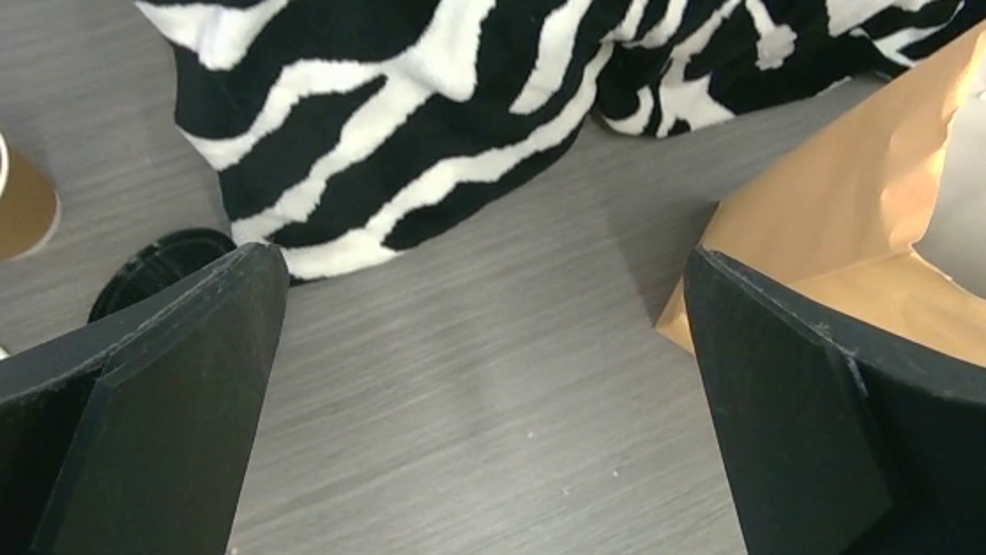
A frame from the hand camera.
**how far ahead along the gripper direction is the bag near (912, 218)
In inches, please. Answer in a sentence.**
Ignoring sideways offset, the bag near (912, 218) is ahead of the fingertips along the gripper's pointing direction by 2.3 in.

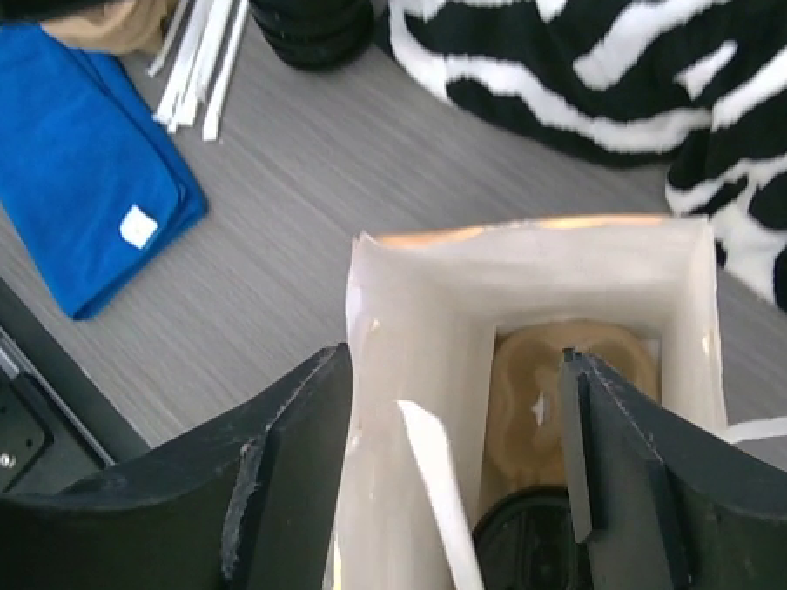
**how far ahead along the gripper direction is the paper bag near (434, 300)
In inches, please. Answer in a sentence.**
Ignoring sideways offset, the paper bag near (434, 300) is ahead of the fingertips along the gripper's pointing direction by 3.7 in.

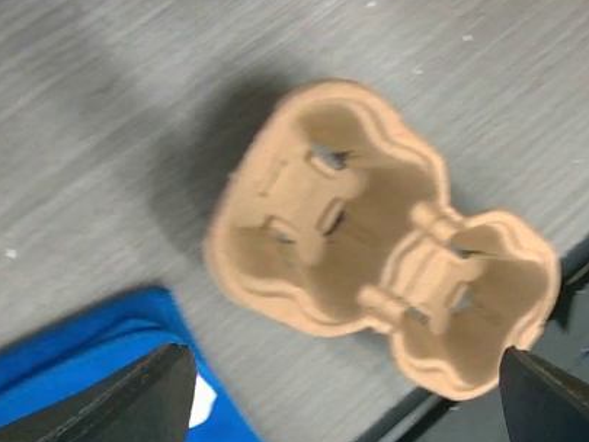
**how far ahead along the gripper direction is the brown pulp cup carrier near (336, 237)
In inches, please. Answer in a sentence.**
Ignoring sideways offset, the brown pulp cup carrier near (336, 237) is ahead of the fingertips along the gripper's pointing direction by 5.0 in.

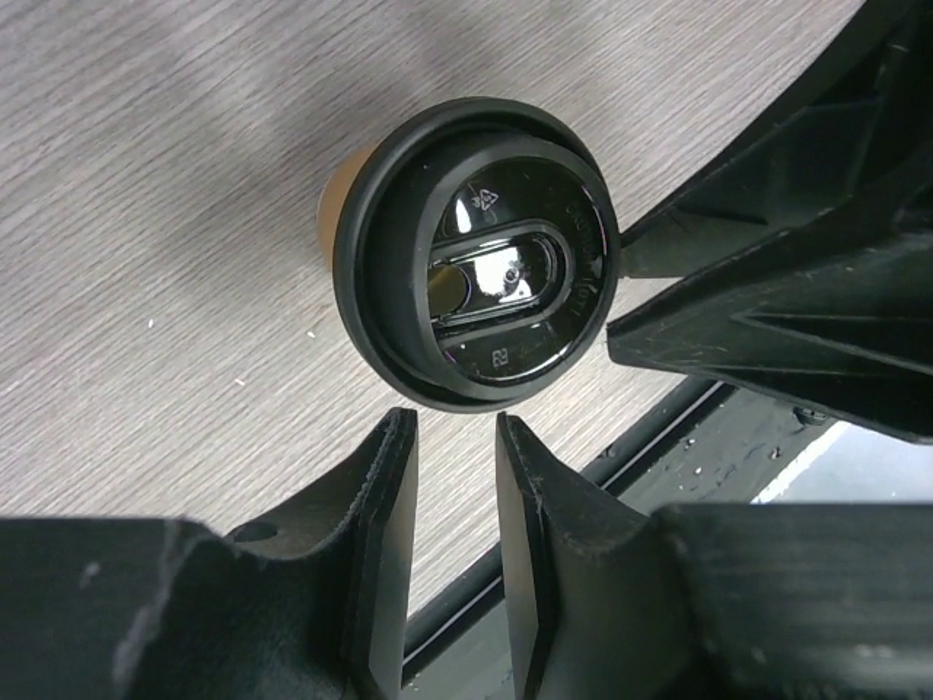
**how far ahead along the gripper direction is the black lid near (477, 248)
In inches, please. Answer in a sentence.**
Ignoring sideways offset, the black lid near (477, 248) is ahead of the fingertips along the gripper's pointing direction by 1.2 in.

